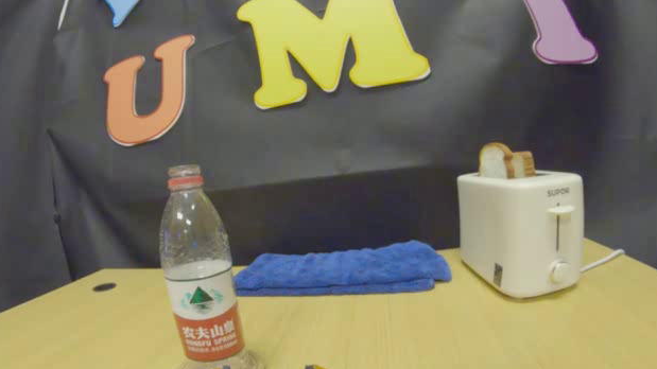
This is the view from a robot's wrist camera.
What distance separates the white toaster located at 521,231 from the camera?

Roughly 388 millimetres from the viewpoint.

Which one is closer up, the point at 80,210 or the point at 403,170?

It looks like the point at 403,170 is nearer.

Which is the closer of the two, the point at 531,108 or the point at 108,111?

The point at 531,108, I think.

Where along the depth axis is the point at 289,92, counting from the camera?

That's 730 millimetres.

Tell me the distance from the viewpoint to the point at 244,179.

Roughly 758 millimetres.

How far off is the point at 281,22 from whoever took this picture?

It's about 718 millimetres away.

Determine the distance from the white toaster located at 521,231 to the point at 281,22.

Straight line: 665 millimetres.

